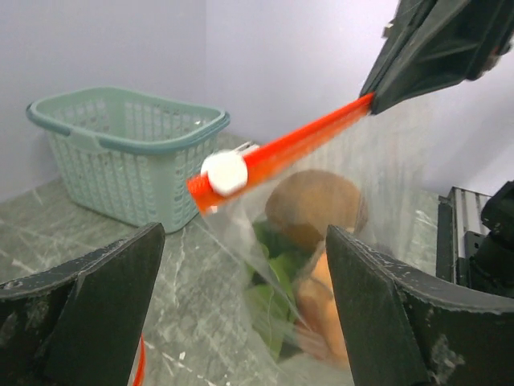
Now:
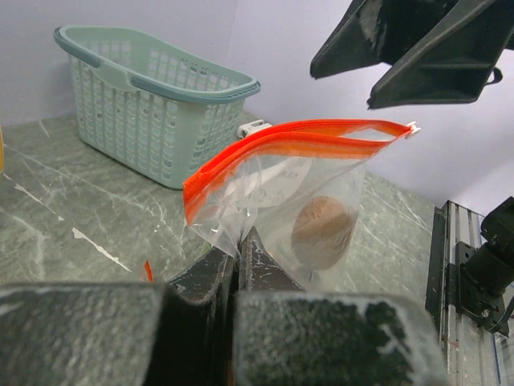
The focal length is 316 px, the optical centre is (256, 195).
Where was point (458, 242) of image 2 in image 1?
[466, 232]
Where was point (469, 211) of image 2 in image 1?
[477, 194]
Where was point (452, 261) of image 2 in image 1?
[461, 255]
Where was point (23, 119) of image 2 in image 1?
[18, 191]
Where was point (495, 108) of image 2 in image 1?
[479, 87]
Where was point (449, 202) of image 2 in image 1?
[454, 188]
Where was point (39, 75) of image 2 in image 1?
[25, 148]
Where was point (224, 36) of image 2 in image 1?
[199, 68]
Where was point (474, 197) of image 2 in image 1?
[479, 181]
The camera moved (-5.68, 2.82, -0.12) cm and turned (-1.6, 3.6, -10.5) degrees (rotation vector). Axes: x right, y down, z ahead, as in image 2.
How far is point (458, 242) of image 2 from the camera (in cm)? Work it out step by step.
Same point in image 1: (466, 232)
Lens distortion: small
Without the rotation = (466, 232) rotated by (1.6, -3.6, 10.5) degrees = (429, 256)
Disparity in x = 429 − 458 = -29 px
Pixels from centre = 429 − 256 = 173 px
Depth = (focal length × move right − pixels from centre × move ahead) / disparity = (316 × (-5.68) − 173 × (-0.12)) / (-29) = (-1794.88 − (-20.76)) / (-29) = -1774.12 / (-29) = 61.2 cm
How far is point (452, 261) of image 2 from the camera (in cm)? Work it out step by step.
Same point in image 1: (461, 255)
Lens distortion: small
Without the rotation = (461, 255) rotated by (1.6, -3.6, 10.5) degrees = (420, 277)
Disparity in x = 420 − 452 = -32 px
Pixels from centre = 420 − 256 = 164 px
Depth = (focal length × move right − pixels from centre × move ahead) / disparity = (316 × (-5.68) − 164 × (-0.12)) / (-32) = (-1794.88 − (-19.68)) / (-32) = -1775.2 / (-32) = 55.5 cm
